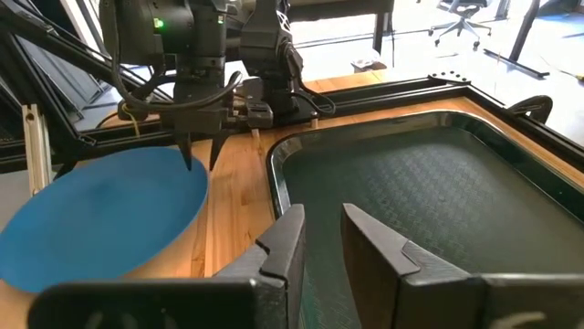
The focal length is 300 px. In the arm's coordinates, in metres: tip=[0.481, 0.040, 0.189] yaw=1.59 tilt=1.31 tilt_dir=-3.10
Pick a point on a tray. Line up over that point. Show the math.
Tray: at (434, 173)
Spot straight below the gripper: below the picture
Error right in the picture ≈ 0.166 m
Error up in the picture ≈ 0.252 m
Picture right, in the arm's axes = (cos(yaw), sin(yaw)) = (cos(1.59), sin(1.59)) = (-0.019, 1.000)
Picture up, in the arm's axes = (-sin(yaw), cos(yaw)) = (-1.000, -0.019)
Move = error right × picture right + error up × picture up = 0.166 × (-0.019, 1.000) + 0.252 × (-1.000, -0.019) = (-0.255, 0.161) m
Target = tip + move = (0.481, 0.040) + (-0.255, 0.161) = (0.226, 0.201) m
Length of the move = √((-0.255)² + 0.161²) = 0.302 m
Lined up already (within 0.02 m)? 0.302 ≥ 0.02, so no
